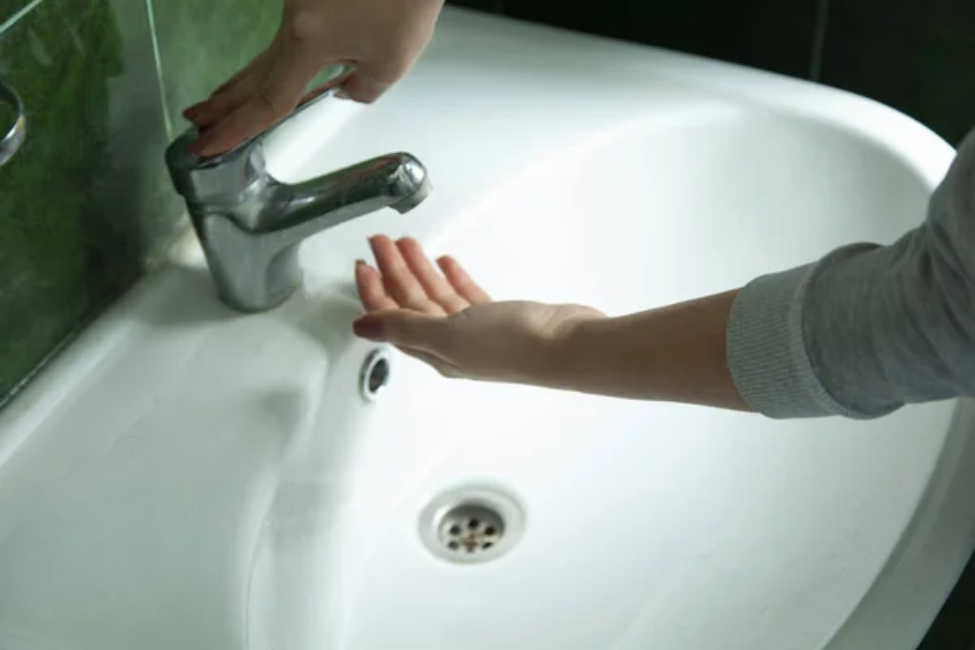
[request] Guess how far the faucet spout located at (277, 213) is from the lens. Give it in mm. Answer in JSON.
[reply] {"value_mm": 1121}
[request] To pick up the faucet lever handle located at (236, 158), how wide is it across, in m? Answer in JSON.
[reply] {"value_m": 0.045}
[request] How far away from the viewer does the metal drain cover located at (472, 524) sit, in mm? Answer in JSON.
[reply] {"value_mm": 1234}
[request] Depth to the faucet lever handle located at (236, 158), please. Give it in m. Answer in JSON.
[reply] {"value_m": 1.086}
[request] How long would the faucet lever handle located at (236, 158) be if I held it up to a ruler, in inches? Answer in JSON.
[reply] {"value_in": 4.7}
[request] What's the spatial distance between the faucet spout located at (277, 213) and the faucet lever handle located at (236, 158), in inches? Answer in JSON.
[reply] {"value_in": 1.9}
